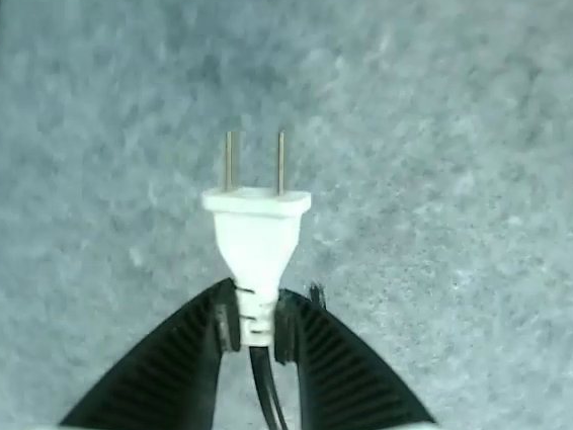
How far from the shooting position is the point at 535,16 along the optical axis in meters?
0.140

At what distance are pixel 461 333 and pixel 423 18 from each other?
0.124 m

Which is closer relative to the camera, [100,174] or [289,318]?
[289,318]

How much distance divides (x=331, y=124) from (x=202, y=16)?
0.174 ft

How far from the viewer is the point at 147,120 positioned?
15.6 cm

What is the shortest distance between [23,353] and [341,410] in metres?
0.172

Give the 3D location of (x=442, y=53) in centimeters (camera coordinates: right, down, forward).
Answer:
(5.0, -5.2, 14.5)

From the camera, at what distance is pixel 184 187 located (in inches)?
6.52

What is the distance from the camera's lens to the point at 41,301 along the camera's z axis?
18.8 centimetres

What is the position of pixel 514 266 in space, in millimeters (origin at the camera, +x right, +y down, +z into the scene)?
(88, 20, 176)

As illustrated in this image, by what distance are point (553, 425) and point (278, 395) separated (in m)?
0.129

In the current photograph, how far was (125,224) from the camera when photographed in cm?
17.3

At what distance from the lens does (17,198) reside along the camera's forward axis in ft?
0.557

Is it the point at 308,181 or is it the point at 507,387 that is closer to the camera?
the point at 308,181

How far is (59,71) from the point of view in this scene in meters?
0.150

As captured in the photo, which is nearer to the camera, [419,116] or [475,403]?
[419,116]

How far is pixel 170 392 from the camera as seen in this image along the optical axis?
88 mm

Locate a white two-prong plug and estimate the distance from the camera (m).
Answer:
(256, 228), 0.108 m
